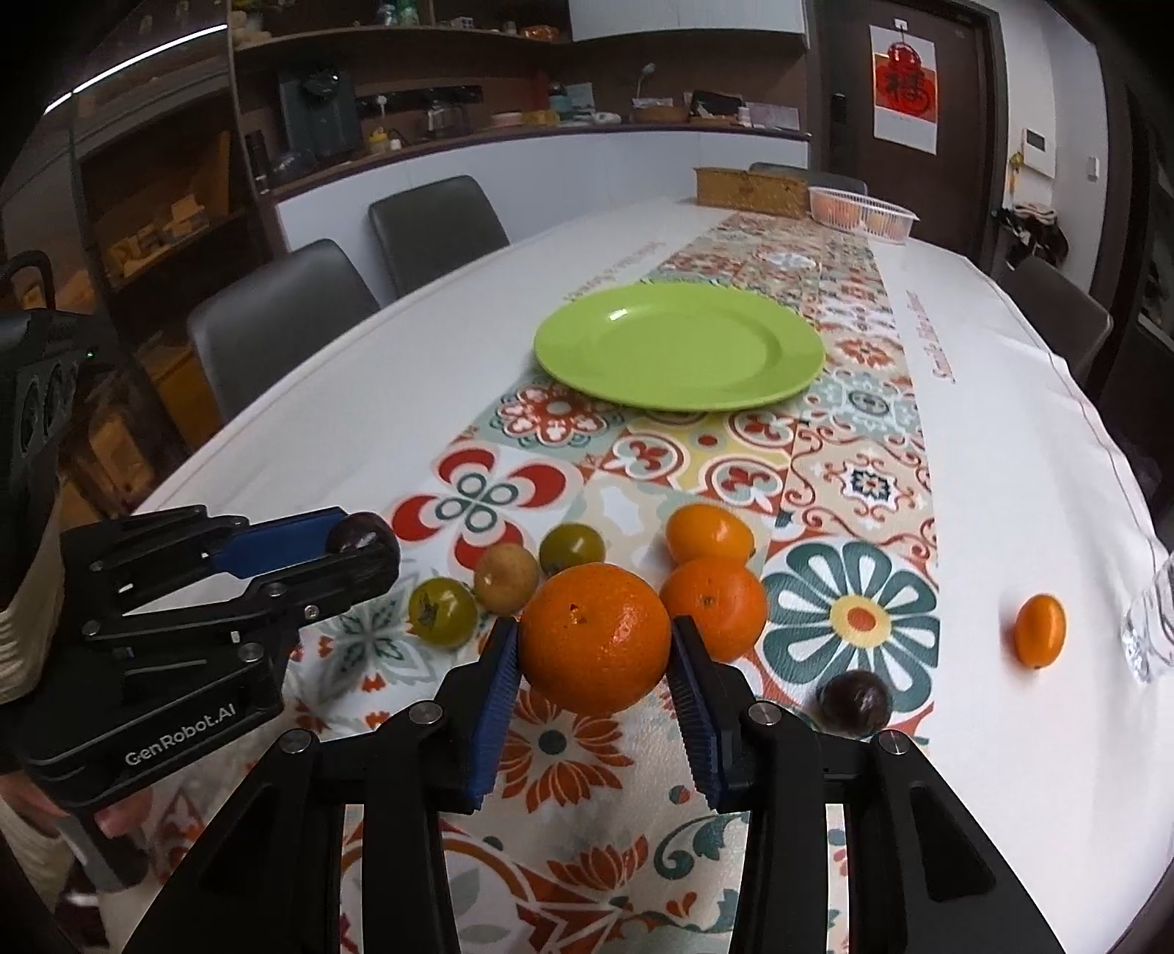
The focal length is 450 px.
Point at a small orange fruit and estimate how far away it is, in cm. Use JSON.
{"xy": [593, 630], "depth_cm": 9.9}
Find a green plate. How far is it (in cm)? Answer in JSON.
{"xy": [682, 346], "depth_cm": 32.6}
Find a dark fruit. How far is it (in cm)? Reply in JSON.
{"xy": [853, 700], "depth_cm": 12.6}
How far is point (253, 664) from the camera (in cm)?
7.2
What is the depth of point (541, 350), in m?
0.31
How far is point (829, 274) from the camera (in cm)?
47.9
